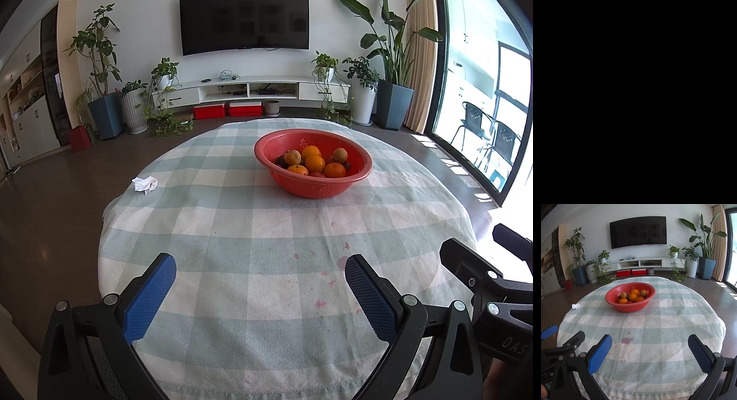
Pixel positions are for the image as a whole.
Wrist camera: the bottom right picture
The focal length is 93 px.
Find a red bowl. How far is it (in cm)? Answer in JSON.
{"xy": [630, 306], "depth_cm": 29.0}
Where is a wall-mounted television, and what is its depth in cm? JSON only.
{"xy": [638, 232], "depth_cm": 158.6}
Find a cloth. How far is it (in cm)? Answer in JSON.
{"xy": [664, 321], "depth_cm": 29.3}
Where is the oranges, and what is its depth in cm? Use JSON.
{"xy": [633, 297], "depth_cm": 36.7}
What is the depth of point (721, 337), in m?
0.219
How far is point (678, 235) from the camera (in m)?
1.604
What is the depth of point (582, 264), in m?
1.900
